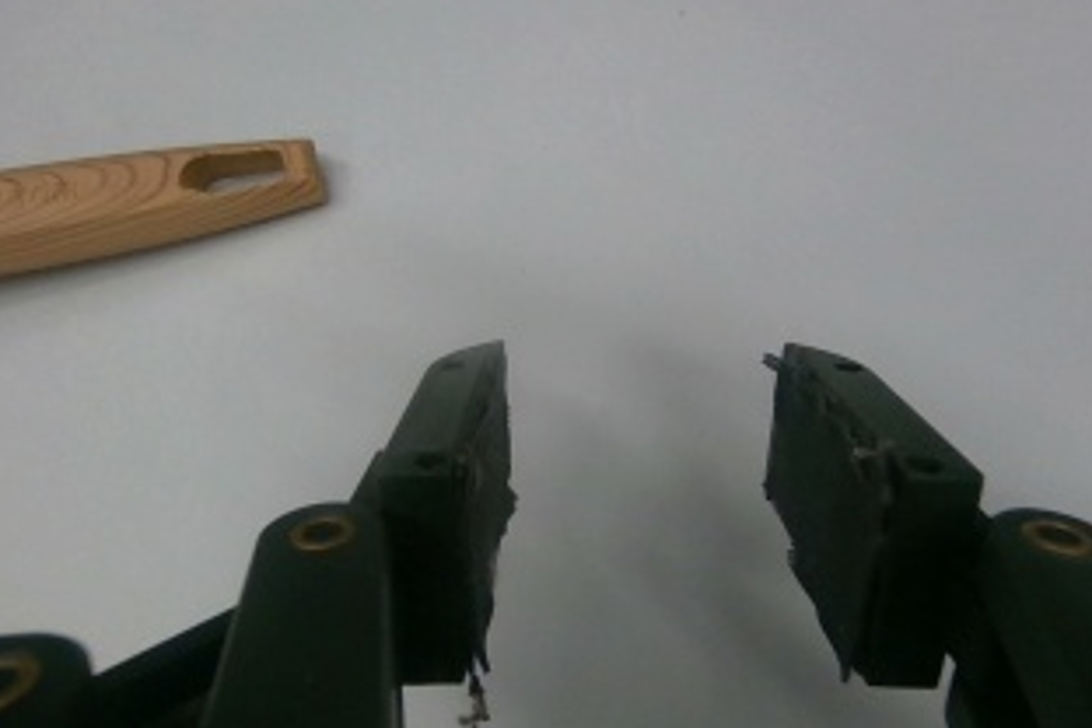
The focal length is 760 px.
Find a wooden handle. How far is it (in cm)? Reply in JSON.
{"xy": [50, 215], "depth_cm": 16.3}
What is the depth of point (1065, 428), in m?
0.158
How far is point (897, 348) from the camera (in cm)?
16.7
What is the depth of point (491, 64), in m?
0.208
